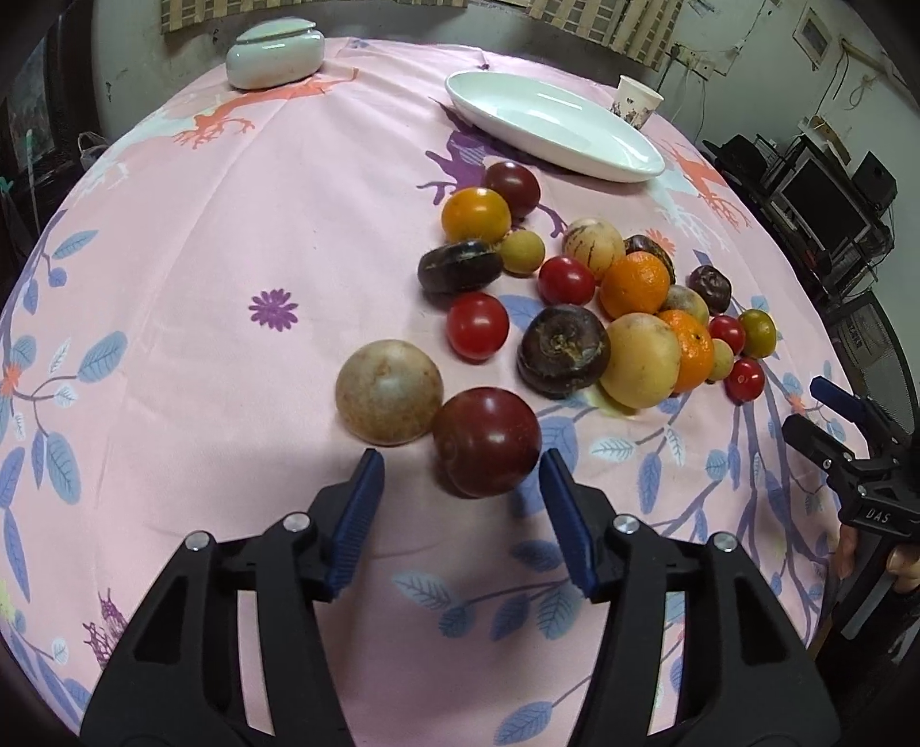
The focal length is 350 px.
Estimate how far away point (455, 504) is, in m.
0.129
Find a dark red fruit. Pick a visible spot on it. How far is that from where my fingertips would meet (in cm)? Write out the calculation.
Where the fingertips would meet: pixel (459, 456), depth ≈ 13.1 cm
Dark red fruit: pixel (486, 441), depth ≈ 11.0 cm
Ahead = object depth − fingertip depth = 11.0 − 13.1 = -2.1 cm
Right of the fingertips ≈ 0.9 cm
Down from the fingertips ≈ -1.0 cm
Total distance = √(ahead² + right² + down²) = √((-2.1)² + 0.9² + (-1.0)²) = 2.5 cm
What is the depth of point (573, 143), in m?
0.316
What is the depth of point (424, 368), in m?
0.128
